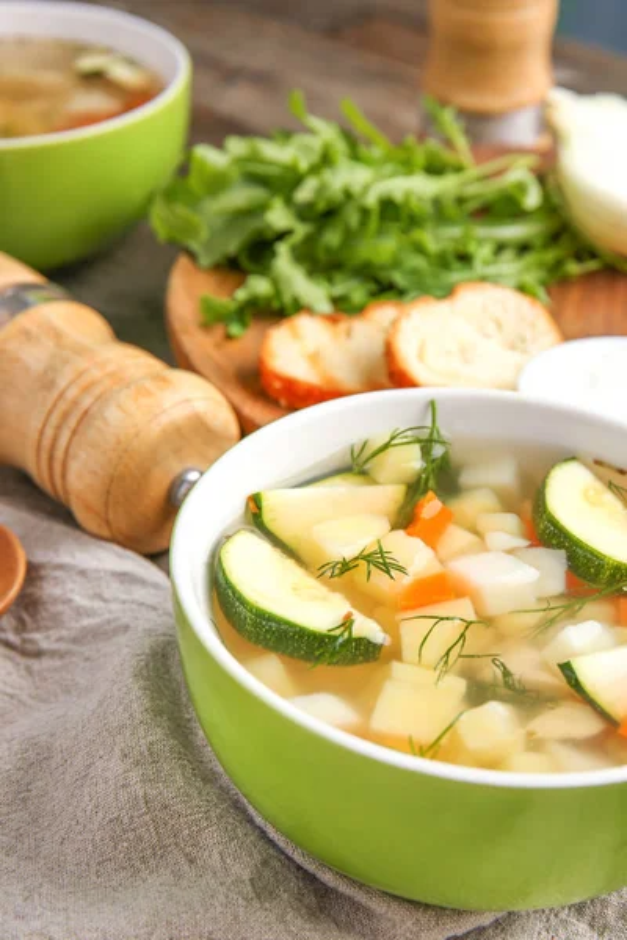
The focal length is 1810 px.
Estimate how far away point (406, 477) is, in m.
0.49
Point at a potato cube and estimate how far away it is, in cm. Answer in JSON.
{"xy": [417, 708], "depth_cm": 42.8}
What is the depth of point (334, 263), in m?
0.70
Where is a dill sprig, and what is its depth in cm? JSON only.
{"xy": [428, 470], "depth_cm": 49.5}
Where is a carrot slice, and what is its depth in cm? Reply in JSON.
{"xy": [430, 520], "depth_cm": 48.1}
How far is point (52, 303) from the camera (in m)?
0.61
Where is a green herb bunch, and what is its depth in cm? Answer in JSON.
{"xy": [364, 216], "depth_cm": 68.9}
